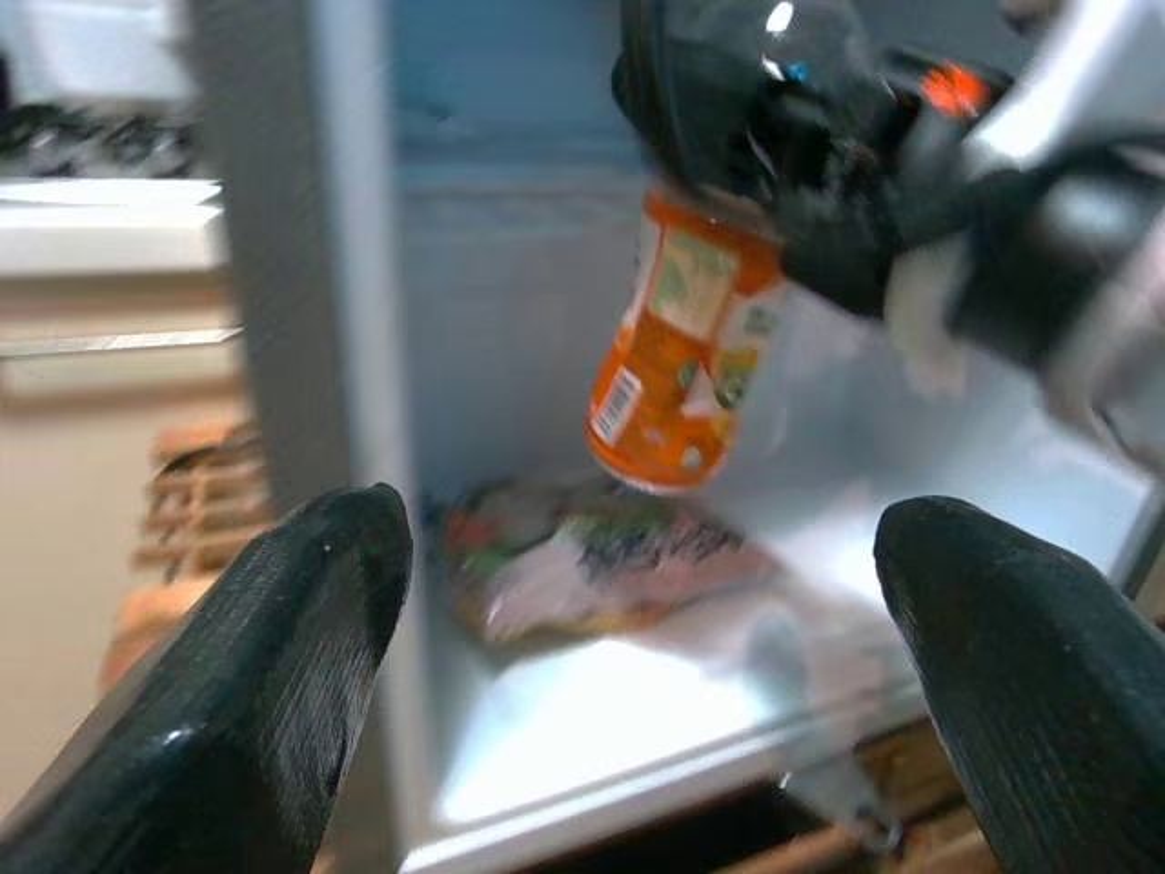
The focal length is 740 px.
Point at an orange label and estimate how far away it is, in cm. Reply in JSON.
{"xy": [685, 346], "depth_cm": 24.3}
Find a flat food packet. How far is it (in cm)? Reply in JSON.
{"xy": [585, 558], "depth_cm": 33.1}
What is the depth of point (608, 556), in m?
0.335
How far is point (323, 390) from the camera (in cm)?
16.6
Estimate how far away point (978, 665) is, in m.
0.077
